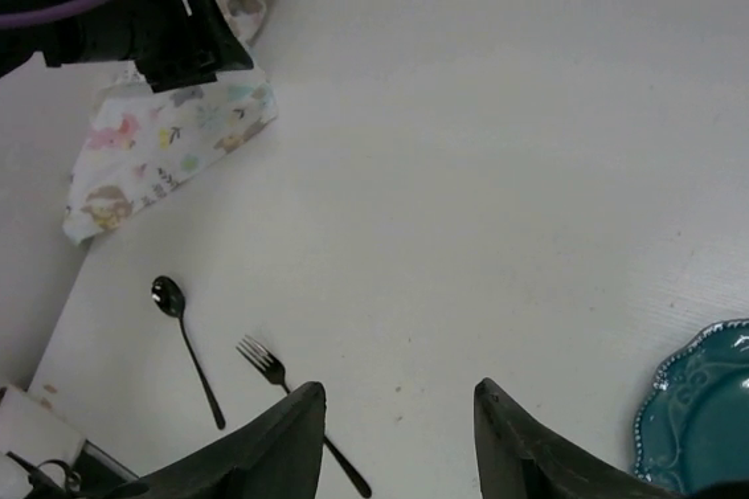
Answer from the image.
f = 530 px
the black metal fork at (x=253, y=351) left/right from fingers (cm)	16.8 left
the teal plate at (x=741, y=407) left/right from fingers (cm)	23.5 right
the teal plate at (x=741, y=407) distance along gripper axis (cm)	10.6
